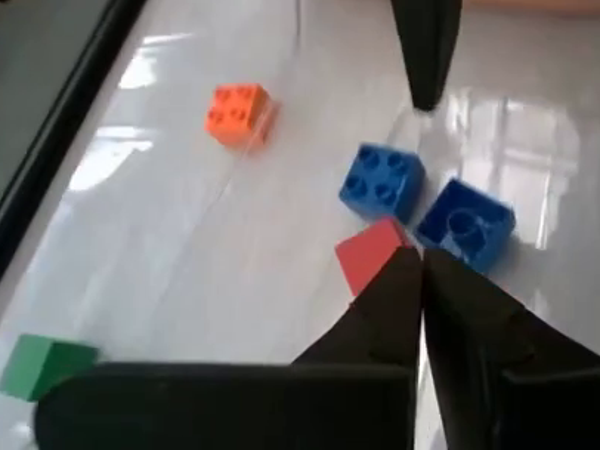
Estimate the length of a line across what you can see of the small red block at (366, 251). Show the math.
Physical size ≈ 3.2 cm
Edges: (344, 273), (397, 223)
Apparent size = sqrt((397 - 344)^2 + (273 - 223)^2) = 73 px
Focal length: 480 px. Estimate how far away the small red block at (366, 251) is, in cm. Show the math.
Distance = focal length * physical size / apparent size = 480 * 3.2 / 73 = 21.0 cm
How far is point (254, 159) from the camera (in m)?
0.299
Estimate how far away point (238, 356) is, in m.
0.247
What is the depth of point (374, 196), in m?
0.229
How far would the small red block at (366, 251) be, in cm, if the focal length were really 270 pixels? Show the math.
Distance = focal length * physical size / apparent size = 270 * 3.2 / 73 = 11.8 cm
